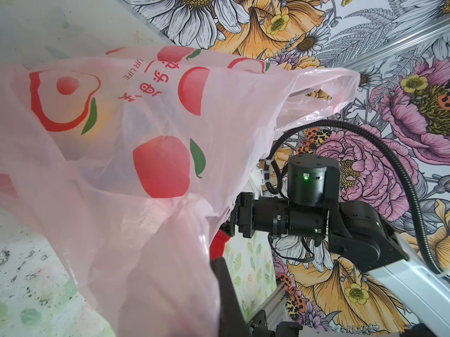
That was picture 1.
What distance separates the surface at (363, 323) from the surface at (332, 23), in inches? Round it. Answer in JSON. {"estimate_in": 35}
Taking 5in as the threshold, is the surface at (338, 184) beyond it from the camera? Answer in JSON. {"estimate": true}
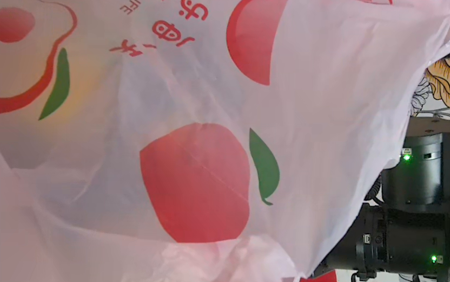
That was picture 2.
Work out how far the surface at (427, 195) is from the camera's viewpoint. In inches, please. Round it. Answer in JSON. {"estimate_in": 10}
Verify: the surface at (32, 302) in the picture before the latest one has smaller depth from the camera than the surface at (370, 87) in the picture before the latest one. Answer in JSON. {"estimate": true}
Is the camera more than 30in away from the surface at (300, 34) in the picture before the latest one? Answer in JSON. {"estimate": false}
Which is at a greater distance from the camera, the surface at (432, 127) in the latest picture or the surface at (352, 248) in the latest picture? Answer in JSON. {"estimate": "surface at (352, 248) in the latest picture"}
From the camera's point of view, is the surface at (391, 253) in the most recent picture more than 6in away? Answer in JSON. {"estimate": true}
